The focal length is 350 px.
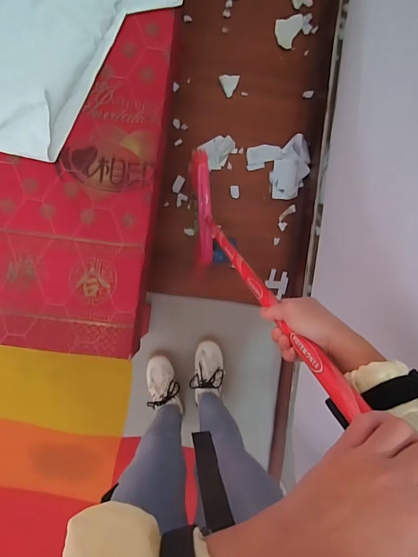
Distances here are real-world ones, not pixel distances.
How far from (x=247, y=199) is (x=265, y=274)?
25.9 centimetres

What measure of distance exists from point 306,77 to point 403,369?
1.146 metres

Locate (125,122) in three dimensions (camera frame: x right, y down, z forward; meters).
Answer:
(-0.191, -0.356, 0.799)

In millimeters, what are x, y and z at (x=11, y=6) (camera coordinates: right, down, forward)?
(-400, -552, 712)

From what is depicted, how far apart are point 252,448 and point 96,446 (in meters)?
0.524

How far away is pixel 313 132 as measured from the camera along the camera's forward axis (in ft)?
3.704

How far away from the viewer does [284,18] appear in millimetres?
1164

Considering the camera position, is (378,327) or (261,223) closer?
(378,327)

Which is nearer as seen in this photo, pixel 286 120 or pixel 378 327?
pixel 378 327

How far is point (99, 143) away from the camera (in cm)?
79.9

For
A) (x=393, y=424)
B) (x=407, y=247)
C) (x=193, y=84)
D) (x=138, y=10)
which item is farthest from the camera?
(x=193, y=84)

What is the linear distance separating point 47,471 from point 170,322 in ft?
2.087

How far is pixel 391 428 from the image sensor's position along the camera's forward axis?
23.5cm

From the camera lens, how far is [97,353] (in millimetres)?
776

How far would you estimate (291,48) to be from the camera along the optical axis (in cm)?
116.8

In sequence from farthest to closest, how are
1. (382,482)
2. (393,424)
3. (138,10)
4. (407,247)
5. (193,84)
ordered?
(193,84), (138,10), (407,247), (393,424), (382,482)

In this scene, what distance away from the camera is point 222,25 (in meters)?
1.160

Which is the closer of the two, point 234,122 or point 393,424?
point 393,424

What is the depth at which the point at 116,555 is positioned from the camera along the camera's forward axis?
19.1cm

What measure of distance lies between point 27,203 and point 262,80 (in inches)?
33.56

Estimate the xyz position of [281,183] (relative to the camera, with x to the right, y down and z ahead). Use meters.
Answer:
(0.239, -0.312, 1.148)

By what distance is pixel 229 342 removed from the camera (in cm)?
122.7

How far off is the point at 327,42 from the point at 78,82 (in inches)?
33.29
